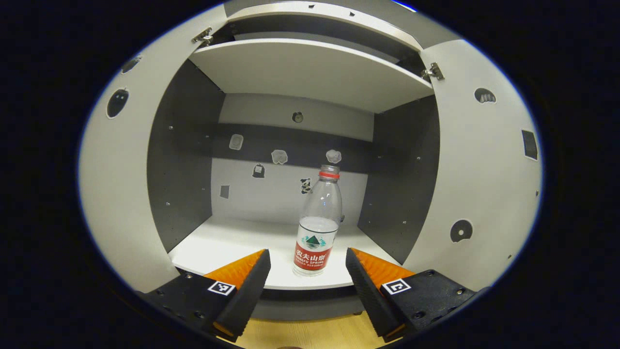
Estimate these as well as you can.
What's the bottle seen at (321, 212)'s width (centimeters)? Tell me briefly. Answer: The bottle seen at (321, 212) measures 6.0 cm across.
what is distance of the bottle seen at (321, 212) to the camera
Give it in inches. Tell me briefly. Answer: The bottle seen at (321, 212) appears at a camera distance of 8.3 in.
